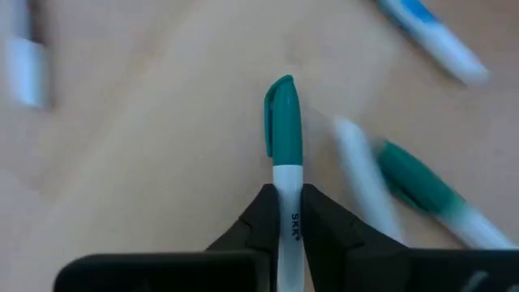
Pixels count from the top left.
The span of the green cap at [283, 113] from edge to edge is 1.5 cm.
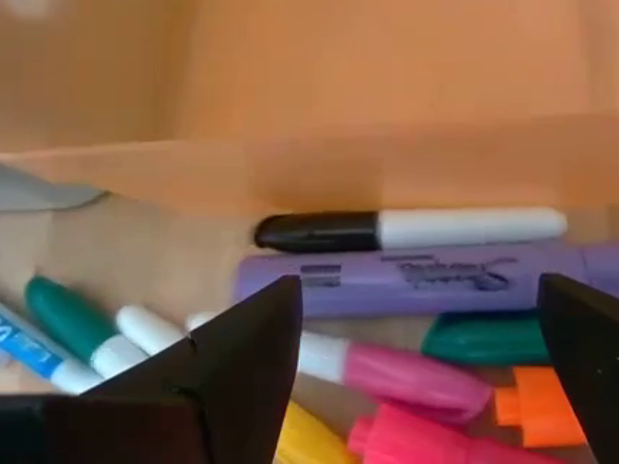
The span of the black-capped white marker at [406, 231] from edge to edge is 1.0 cm.
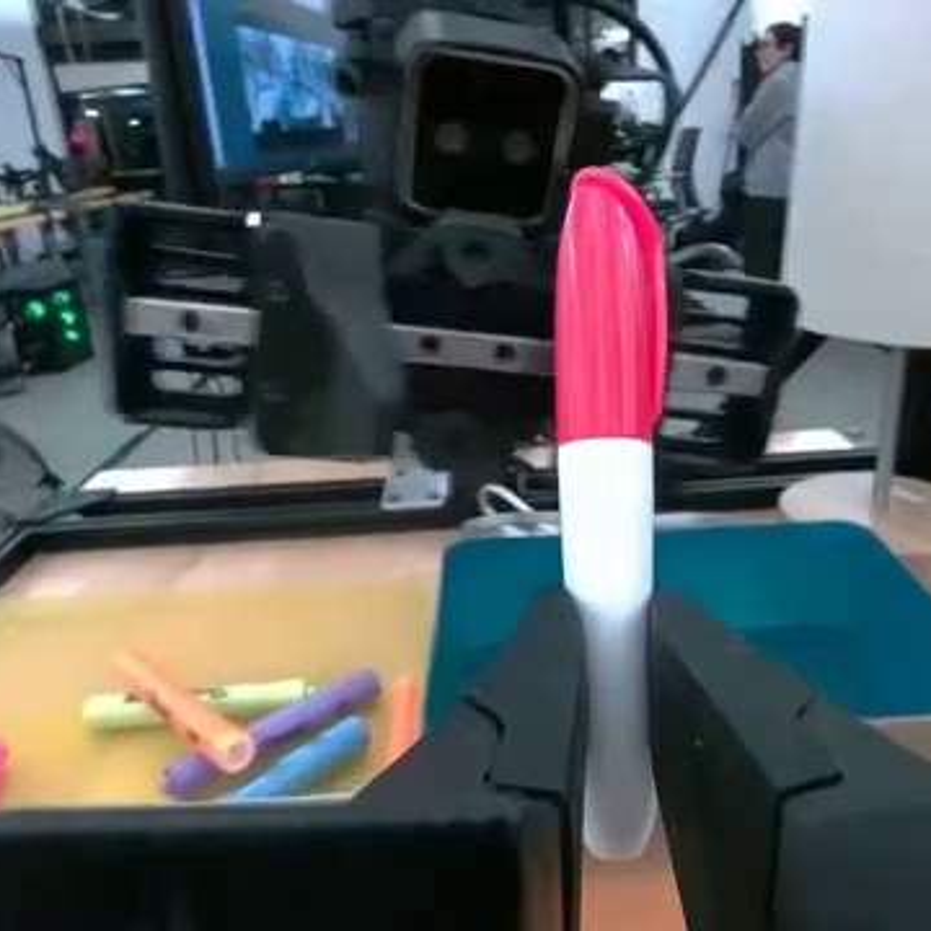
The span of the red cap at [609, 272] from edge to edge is 1.4 cm.
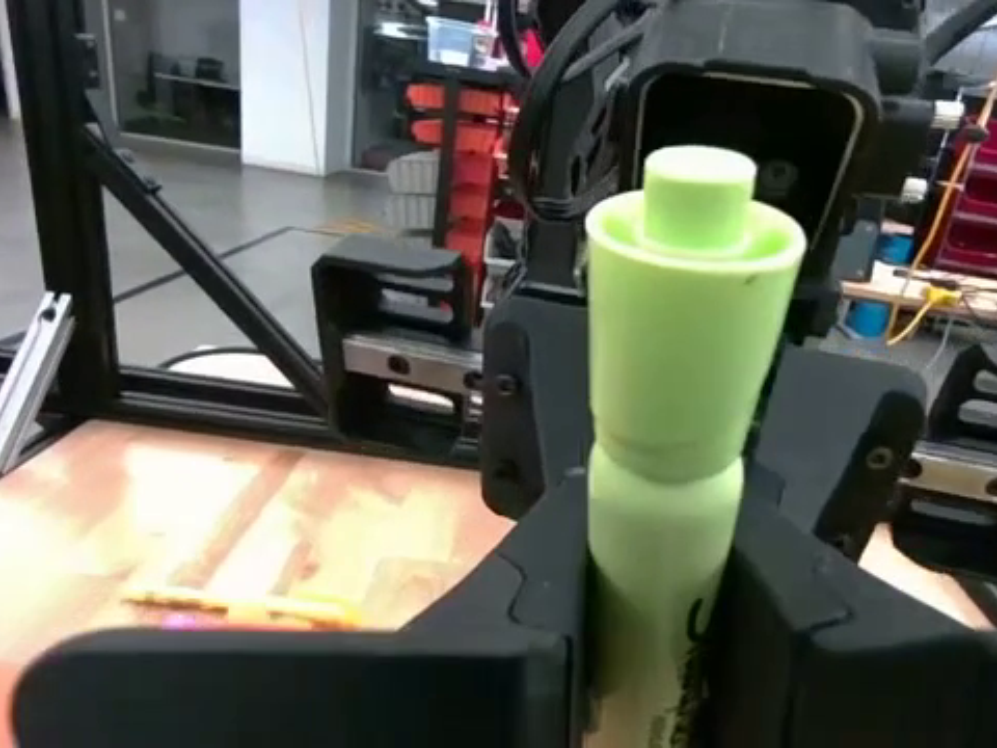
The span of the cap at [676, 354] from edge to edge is 1.8 cm.
